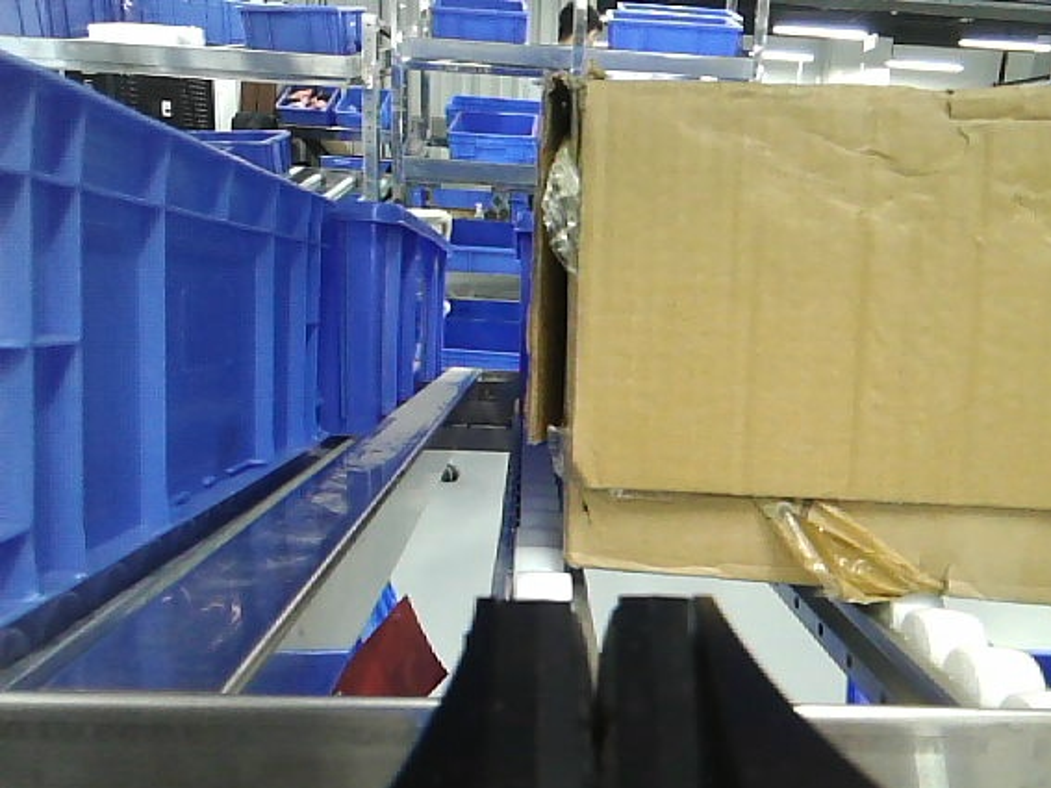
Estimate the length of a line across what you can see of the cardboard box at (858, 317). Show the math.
True size ≈ 15.8 cm
Endpoints: (857, 517), (860, 87)
Size in the image = √((860 − 857)² + (517 − 87)²) = 430 px
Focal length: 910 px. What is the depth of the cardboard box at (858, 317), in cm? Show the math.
Depth = focal length × true size ÷ size in the image = 910 × 15.8 ÷ 430 = 33.4 cm
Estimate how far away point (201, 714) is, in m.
0.185
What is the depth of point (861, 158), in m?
0.333
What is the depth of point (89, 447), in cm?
31.2
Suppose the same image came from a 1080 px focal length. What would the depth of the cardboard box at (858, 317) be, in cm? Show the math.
Depth = focal length × true size ÷ size in the image = 1080 × 15.8 ÷ 430 = 39.7 cm
